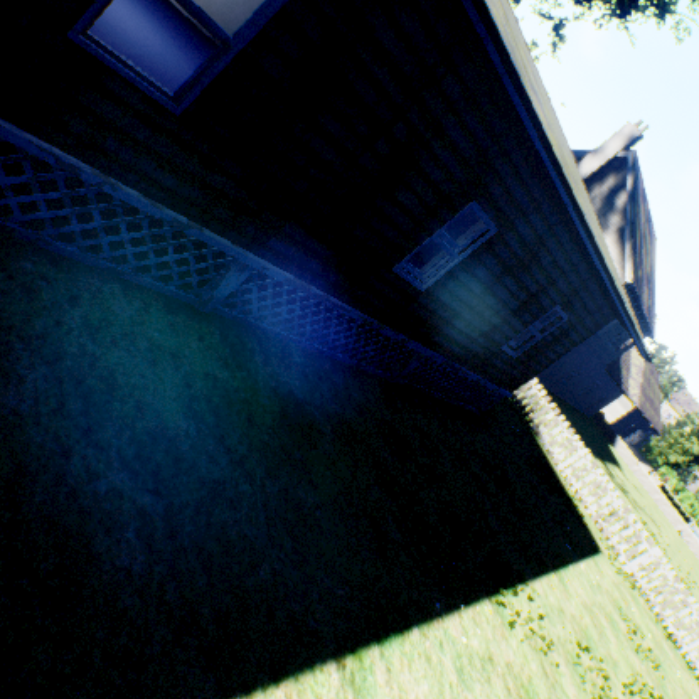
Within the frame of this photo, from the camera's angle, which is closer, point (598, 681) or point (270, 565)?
point (270, 565)

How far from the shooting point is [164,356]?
19.7 ft

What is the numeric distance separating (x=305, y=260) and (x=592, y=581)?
37.4 feet

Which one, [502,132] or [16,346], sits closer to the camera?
[16,346]

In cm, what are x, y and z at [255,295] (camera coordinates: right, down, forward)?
(-126, -76, 746)

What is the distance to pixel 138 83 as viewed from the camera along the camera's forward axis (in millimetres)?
4560

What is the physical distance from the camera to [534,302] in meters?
11.0

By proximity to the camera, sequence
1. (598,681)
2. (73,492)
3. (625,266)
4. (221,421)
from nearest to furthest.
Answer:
1. (73,492)
2. (221,421)
3. (598,681)
4. (625,266)

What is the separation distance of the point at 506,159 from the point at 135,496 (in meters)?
5.98

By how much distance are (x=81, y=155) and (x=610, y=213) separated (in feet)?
87.6

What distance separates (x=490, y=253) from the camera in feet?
29.0

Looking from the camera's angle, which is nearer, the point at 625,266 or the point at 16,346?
the point at 16,346

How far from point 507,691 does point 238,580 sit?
4462 mm

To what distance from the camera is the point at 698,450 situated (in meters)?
40.6

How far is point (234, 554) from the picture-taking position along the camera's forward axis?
5051 millimetres

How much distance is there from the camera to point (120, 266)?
6.19 meters

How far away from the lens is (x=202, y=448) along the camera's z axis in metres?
5.58

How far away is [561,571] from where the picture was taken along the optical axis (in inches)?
473

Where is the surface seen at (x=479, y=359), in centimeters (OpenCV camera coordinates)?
(298, 20, 1209)

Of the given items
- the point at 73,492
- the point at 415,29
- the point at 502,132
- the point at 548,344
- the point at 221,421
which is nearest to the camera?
the point at 73,492

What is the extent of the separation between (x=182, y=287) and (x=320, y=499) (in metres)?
3.23

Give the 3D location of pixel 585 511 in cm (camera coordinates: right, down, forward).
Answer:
(804, 543, 1815)

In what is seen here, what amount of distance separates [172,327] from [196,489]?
82.8 inches
